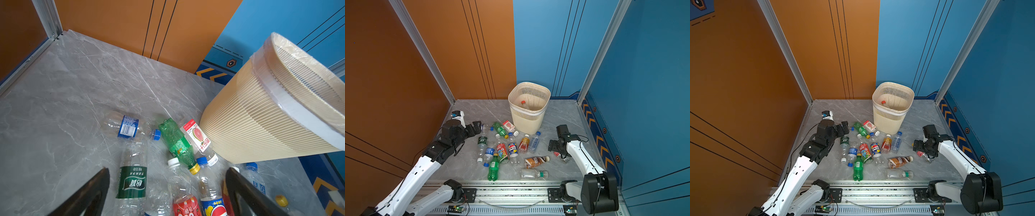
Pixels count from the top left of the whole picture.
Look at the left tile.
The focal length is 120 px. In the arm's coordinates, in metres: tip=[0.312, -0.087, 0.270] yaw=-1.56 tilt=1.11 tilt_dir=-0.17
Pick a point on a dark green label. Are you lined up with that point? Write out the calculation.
Dark green label: pixel (132, 179)
Where the gripper would land, going straight down: (132, 188)
Gap right in the image ≈ -0.003 m
Gap up in the image ≈ 0.015 m
Image right, in the arm's axes = (cos(yaw), sin(yaw)) = (cos(-1.56), sin(-1.56)) = (0.011, -1.000)
Image up, in the arm's axes = (-sin(yaw), cos(yaw)) = (1.000, 0.011)
Move = gap right × image right + gap up × image up = -0.003 × (0.011, -1.000) + 0.015 × (1.000, 0.011) = (0.015, 0.003) m
Goal = tip + move = (0.312, -0.087) + (0.015, 0.003) = (0.327, -0.084) m
Distance to move = √(0.015² + 0.003²) = 0.015 m
Lined up (within 0.02 m)? 0.015 < 0.02, so yes
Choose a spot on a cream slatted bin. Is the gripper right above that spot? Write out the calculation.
Cream slatted bin: pixel (242, 121)
Where the gripper would land, going straight down: (132, 188)
Gap right in the image ≈ 0.227 m
Gap up in the image ≈ 0.126 m
Image right, in the arm's axes = (cos(yaw), sin(yaw)) = (cos(-1.56), sin(-1.56)) = (0.011, -1.000)
Image up, in the arm's axes = (-sin(yaw), cos(yaw)) = (1.000, 0.011)
Move = gap right × image right + gap up × image up = 0.227 × (0.011, -1.000) + 0.126 × (1.000, 0.011) = (0.128, -0.226) m
Goal = tip + move = (0.312, -0.087) + (0.128, -0.226) = (0.440, -0.313) m
Distance to move = √(0.128² + (-0.226)²) = 0.260 m
Lined up (within 0.02 m)? 0.260 ≥ 0.02, so no
